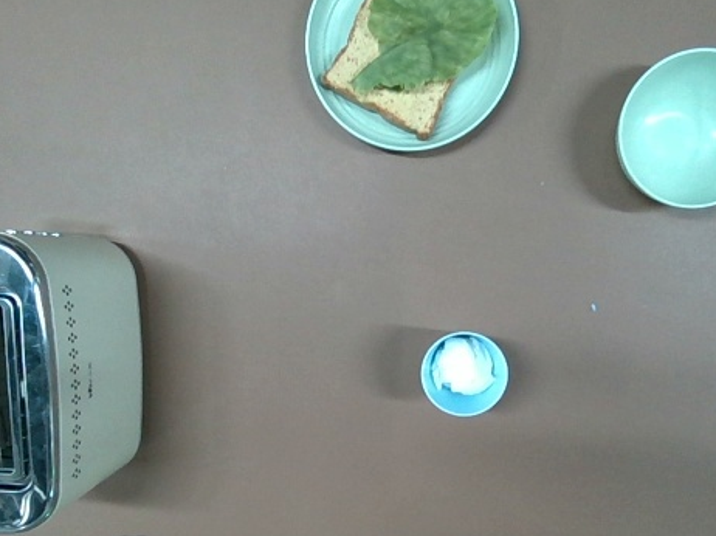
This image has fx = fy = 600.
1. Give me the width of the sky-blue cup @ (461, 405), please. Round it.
That'd be about 8 centimeters.
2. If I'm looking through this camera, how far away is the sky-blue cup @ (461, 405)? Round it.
About 58 centimeters.
